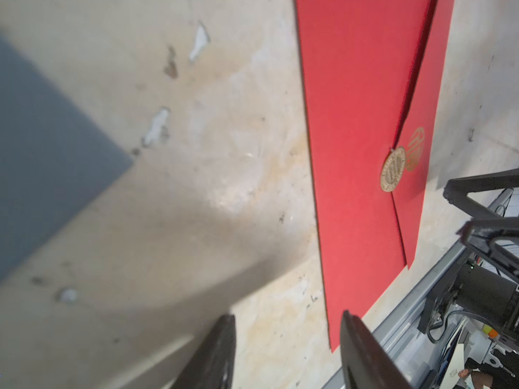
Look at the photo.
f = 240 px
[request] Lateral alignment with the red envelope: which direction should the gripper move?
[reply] right
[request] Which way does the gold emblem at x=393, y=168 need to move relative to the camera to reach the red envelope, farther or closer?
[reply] closer
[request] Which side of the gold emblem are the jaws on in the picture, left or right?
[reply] left
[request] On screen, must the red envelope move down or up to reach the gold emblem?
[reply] down
